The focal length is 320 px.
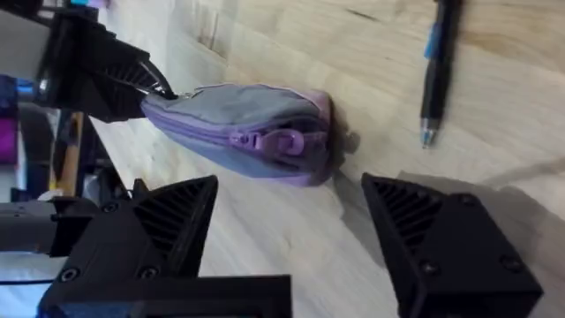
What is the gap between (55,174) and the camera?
5.527 ft

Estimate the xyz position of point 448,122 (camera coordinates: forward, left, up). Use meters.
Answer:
(0.203, -0.102, 0.020)

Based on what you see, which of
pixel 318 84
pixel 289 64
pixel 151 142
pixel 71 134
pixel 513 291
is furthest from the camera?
pixel 71 134

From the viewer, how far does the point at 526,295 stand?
97 mm

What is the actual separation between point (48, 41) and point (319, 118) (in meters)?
0.286

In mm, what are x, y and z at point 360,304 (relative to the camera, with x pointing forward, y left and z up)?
(255, -59, -119)

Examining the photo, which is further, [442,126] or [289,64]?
[289,64]

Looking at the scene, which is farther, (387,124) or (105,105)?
(105,105)

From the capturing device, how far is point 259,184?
13.71 inches

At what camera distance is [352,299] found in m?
0.261

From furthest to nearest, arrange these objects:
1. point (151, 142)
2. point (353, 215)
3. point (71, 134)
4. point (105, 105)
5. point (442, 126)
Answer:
point (71, 134), point (151, 142), point (105, 105), point (353, 215), point (442, 126)

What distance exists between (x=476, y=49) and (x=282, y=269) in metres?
0.251

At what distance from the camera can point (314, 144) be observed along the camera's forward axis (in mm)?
236

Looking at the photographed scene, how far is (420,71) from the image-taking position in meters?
0.216

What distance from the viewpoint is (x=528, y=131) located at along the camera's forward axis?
0.173m

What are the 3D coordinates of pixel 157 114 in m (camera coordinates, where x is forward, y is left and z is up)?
(0.290, 0.115, 0.036)

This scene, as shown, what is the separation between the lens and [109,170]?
8.538 ft

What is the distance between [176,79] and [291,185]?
29.0 cm

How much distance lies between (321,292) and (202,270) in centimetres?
22.1

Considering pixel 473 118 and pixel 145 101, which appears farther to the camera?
pixel 145 101

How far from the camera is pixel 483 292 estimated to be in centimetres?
9.7

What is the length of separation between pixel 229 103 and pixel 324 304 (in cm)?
19.1

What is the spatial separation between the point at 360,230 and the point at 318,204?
47mm
